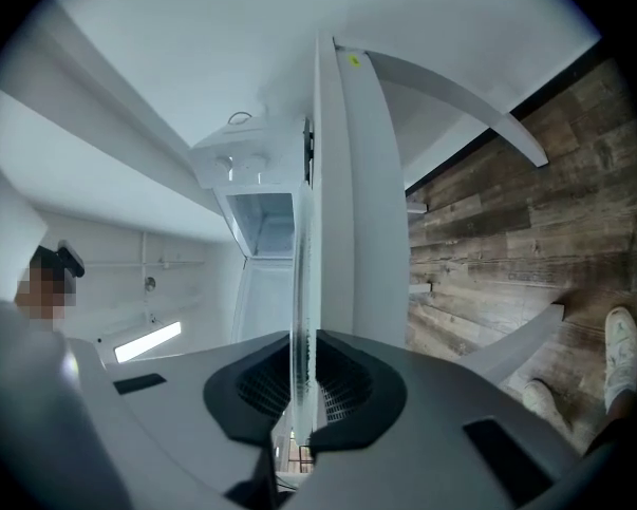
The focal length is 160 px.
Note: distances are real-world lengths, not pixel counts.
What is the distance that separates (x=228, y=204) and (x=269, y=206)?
32.6 centimetres

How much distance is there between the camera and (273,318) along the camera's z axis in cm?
49.6

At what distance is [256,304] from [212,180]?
15.88 inches

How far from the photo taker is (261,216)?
67.5cm

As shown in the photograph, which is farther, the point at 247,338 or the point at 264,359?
the point at 247,338

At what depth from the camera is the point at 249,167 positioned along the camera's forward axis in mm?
271

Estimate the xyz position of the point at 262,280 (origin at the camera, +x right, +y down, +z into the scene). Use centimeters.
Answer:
(-20.7, 9.4, 56.6)

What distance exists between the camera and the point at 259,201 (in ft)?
2.052

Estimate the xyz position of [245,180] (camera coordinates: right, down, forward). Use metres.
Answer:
(-0.156, -0.162, 0.305)

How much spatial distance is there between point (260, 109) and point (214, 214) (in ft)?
3.131

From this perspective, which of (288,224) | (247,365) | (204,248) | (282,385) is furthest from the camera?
(204,248)

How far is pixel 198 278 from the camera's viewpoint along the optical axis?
313.5 cm

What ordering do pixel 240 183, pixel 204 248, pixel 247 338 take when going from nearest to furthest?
pixel 240 183 < pixel 247 338 < pixel 204 248

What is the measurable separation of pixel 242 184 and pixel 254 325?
1.384ft

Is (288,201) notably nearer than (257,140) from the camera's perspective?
No

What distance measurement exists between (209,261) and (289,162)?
3864 mm

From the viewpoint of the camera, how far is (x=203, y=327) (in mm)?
3109

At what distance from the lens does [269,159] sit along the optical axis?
10.36 inches

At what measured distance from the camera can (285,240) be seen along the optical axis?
670 mm

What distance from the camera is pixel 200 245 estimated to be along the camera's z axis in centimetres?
297.2

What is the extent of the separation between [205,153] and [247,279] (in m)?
0.429

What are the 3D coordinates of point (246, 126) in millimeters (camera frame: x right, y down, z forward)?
(-162, -295, 285)

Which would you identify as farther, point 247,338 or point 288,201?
point 288,201
